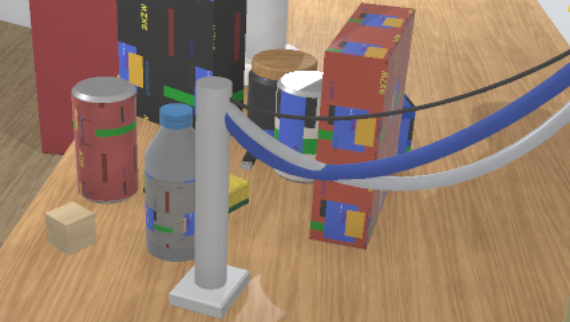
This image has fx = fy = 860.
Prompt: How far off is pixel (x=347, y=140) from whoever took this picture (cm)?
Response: approx. 80.9 cm

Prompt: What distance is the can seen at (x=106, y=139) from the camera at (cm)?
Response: approx. 87.0 cm

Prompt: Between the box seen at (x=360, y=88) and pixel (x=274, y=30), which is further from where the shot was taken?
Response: pixel (x=274, y=30)

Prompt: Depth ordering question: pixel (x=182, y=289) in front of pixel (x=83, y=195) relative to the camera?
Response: yes

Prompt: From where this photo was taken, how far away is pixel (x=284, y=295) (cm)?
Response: approx. 77.2 cm

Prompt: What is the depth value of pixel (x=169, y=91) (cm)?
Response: approx. 106.9 cm

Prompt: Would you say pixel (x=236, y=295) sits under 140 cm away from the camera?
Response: yes

